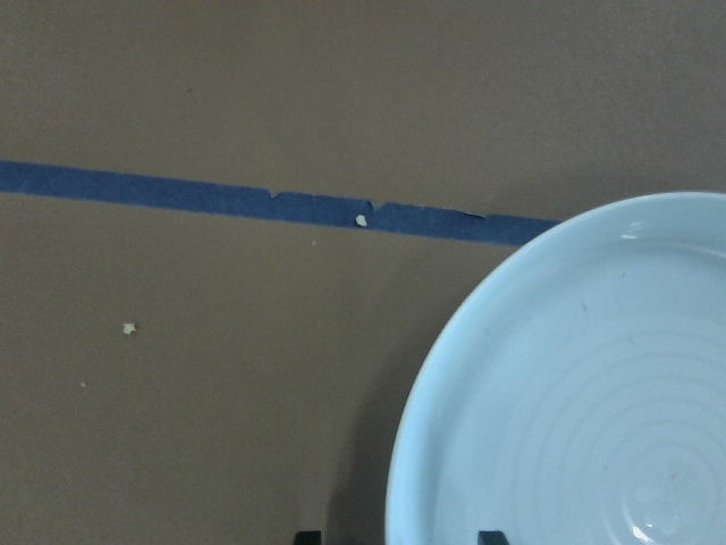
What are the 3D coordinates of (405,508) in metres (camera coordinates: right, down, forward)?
(0.012, 0.065, 0.148)

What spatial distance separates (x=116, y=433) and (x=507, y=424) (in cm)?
11.6

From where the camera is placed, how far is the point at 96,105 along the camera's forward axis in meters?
0.163

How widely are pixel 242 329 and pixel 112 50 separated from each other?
0.317ft

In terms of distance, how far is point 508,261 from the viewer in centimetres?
14.9

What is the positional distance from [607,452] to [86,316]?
0.162 metres

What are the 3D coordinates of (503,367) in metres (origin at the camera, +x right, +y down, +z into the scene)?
(0.042, 0.027, 0.157)

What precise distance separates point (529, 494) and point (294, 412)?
7.4 centimetres

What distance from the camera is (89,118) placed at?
163 millimetres

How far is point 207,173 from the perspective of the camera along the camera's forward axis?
16.4 centimetres

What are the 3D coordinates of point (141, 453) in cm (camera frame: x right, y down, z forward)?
(-6.6, 5.3, 15.6)

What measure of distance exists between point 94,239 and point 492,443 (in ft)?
0.440

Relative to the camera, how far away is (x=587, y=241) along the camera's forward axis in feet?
0.507

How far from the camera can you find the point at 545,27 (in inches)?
7.00

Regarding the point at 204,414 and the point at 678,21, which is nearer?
the point at 204,414

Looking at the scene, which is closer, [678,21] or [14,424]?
[14,424]

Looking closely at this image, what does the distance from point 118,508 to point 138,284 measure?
6.6cm

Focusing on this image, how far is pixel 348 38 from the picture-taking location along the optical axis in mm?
172

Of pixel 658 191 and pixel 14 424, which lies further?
pixel 658 191

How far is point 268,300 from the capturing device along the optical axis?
163mm

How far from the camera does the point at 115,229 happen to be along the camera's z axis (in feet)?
0.528
